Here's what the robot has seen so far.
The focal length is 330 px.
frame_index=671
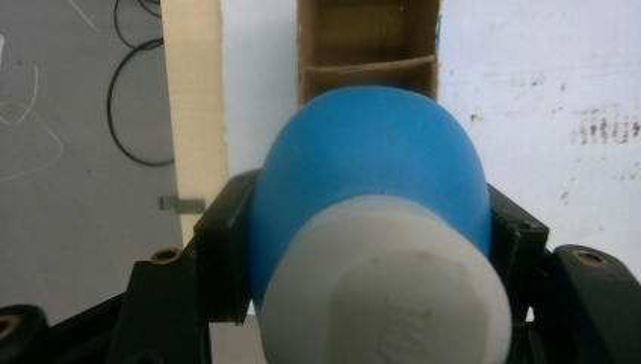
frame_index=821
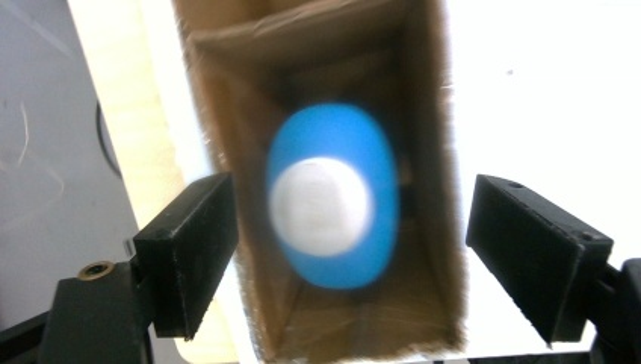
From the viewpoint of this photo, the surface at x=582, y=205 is 0.275 metres away.
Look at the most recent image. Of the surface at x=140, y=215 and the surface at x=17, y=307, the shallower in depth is the surface at x=140, y=215.
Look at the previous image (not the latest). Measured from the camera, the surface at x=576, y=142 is 0.380 metres away.
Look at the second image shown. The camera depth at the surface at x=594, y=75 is 0.255 metres.
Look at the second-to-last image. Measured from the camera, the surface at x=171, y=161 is 1.125 metres away.
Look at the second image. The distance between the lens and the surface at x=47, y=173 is 1.115 metres.
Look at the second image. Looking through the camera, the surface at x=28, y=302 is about 1.257 metres away.
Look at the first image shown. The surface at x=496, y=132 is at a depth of 0.388 metres.
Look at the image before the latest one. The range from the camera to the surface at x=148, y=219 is 1.166 metres.
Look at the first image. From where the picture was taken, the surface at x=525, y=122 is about 0.383 metres away.
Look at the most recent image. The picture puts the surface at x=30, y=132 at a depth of 1.090 metres.
